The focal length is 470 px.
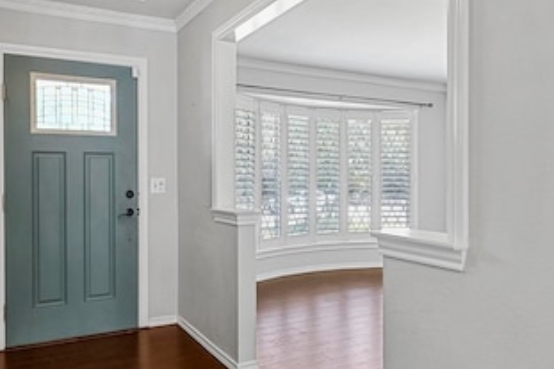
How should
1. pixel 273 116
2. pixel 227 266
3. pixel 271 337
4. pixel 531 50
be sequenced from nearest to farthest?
1. pixel 531 50
2. pixel 227 266
3. pixel 271 337
4. pixel 273 116

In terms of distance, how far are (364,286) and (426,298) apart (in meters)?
3.91

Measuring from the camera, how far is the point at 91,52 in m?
3.47

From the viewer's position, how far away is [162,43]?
3766 millimetres

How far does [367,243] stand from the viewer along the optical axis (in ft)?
21.4

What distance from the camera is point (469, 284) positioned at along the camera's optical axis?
4.87ft

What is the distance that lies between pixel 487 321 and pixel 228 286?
1.86 meters

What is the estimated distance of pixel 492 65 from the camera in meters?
1.40

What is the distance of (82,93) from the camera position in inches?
136

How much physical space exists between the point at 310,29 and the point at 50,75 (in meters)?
2.23

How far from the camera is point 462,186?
1.49 m

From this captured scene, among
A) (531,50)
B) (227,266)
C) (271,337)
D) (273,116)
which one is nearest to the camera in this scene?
(531,50)

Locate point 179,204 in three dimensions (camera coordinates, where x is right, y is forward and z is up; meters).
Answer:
(-0.81, 3.79, -0.16)

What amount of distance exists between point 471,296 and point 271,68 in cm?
429

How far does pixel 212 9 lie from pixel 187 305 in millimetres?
2198

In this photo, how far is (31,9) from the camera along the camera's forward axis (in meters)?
3.27

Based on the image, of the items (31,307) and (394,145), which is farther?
(394,145)

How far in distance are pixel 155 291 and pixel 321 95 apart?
10.3 feet

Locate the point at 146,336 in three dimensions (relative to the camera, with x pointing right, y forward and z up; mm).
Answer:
(-996, 3533, -1148)

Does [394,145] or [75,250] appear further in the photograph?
[394,145]

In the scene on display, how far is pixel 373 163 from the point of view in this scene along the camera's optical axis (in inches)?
258

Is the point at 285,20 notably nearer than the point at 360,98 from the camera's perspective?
Yes

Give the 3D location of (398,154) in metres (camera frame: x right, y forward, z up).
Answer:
(1.67, 6.66, 0.42)
